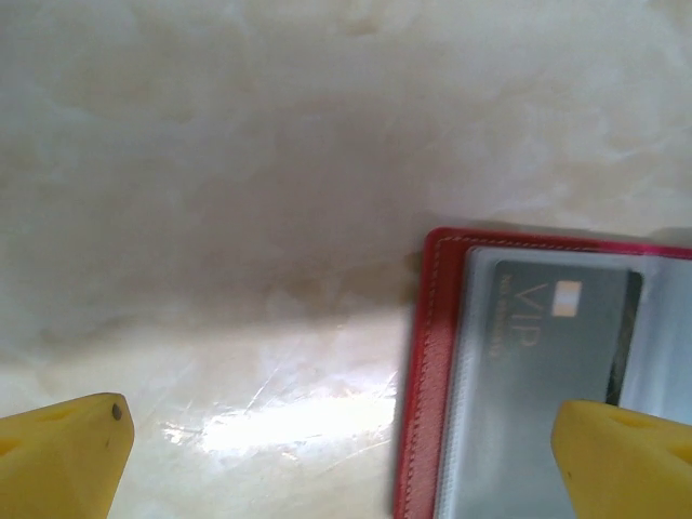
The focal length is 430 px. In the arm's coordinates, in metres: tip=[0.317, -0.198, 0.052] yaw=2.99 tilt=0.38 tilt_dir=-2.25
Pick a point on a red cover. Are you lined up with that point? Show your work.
Red cover: at (446, 249)
Spot straight below the gripper: (317, 358)
Offset right in the image ≈ 0.036 m
Offset up in the image ≈ 0.034 m
Image right, in the arm's axes = (cos(yaw), sin(yaw)) = (cos(2.99), sin(2.99)) = (-0.989, 0.151)
Image up, in the arm's axes = (-sin(yaw), cos(yaw)) = (-0.151, -0.989)
Move = offset right · image right + offset up · image up = 0.036 · (-0.989, 0.151) + 0.034 · (-0.151, -0.989) = (-0.041, -0.028) m
Target = tip + move = (0.317, -0.198) + (-0.041, -0.028) = (0.276, -0.226) m
Length of the move = √((-0.041)² + (-0.028)²) = 0.050 m
Lined up (within 0.02 m)? 0.050 ≥ 0.02, so no
